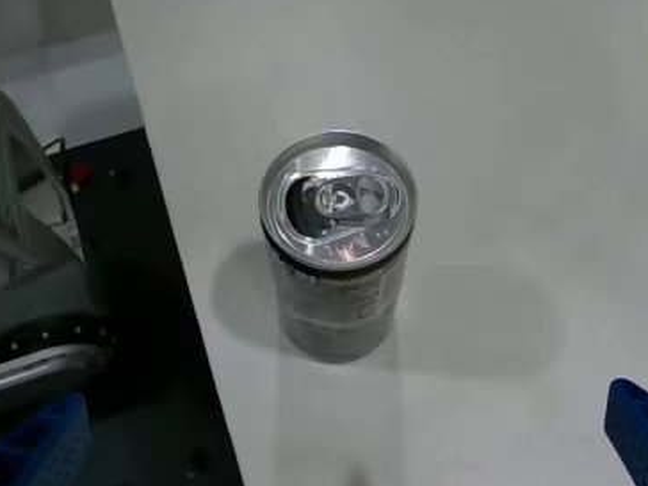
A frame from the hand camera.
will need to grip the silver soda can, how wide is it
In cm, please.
About 4.4 centimetres
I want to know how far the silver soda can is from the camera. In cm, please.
About 22.8 centimetres
